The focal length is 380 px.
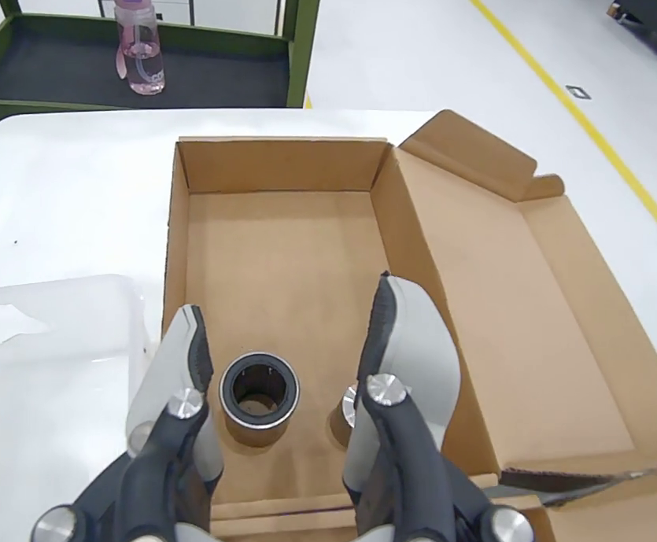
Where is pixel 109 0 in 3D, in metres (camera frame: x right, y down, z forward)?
(-0.883, -1.097, 1.504)

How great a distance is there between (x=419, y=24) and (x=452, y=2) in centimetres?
51.0

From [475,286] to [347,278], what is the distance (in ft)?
0.389

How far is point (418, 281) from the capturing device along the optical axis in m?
0.341

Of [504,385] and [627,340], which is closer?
[504,385]

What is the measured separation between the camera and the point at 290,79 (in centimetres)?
64.5

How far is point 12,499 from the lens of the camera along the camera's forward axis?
232mm

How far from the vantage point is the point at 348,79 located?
175.3 centimetres

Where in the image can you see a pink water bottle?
(138, 33)

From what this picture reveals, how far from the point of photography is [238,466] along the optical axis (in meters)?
0.268

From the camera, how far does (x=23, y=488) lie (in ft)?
0.778

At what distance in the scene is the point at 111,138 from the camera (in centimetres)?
44.4

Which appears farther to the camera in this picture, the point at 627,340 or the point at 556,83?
the point at 556,83

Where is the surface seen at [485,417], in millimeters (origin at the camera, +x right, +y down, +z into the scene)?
(107, 100, 252)

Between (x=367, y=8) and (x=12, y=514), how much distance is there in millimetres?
2630

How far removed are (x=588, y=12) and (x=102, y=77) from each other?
3657 millimetres

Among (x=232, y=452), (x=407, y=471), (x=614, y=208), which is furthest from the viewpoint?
(x=614, y=208)

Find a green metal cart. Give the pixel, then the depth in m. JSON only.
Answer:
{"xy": [304, 9], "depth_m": 0.570}

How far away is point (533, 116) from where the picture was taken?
1.844m
